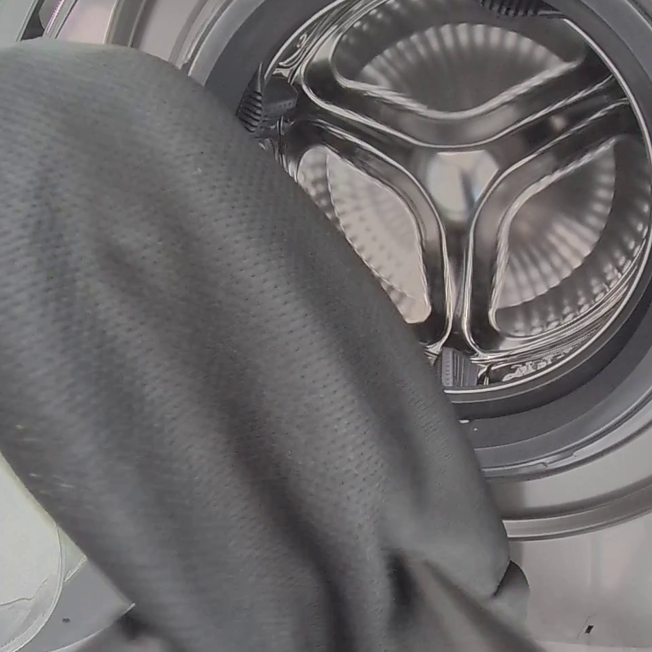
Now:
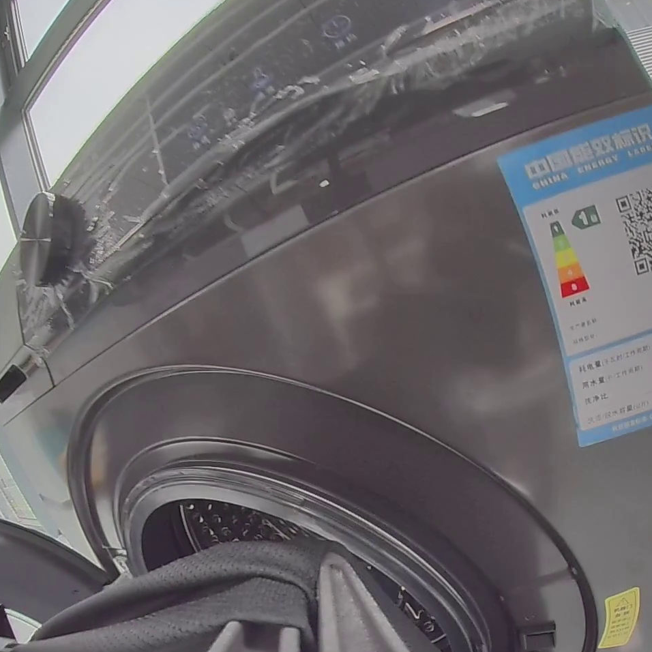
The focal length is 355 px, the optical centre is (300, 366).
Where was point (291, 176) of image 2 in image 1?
out of view
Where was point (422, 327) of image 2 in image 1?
out of view
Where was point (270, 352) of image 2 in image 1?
out of view
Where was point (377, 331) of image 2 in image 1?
out of view
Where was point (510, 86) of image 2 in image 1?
out of view
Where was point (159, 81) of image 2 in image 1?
out of view
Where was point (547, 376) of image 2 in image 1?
out of view
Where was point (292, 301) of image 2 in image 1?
out of view
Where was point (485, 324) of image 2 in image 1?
out of view
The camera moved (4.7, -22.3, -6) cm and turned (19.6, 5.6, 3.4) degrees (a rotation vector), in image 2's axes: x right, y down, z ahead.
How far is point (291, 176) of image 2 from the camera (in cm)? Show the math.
In image 1: out of view, so can't triangulate
Depth ≈ 12.3 cm
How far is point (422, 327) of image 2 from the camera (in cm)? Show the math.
In image 1: out of view, so can't triangulate
Depth ≈ 12.6 cm
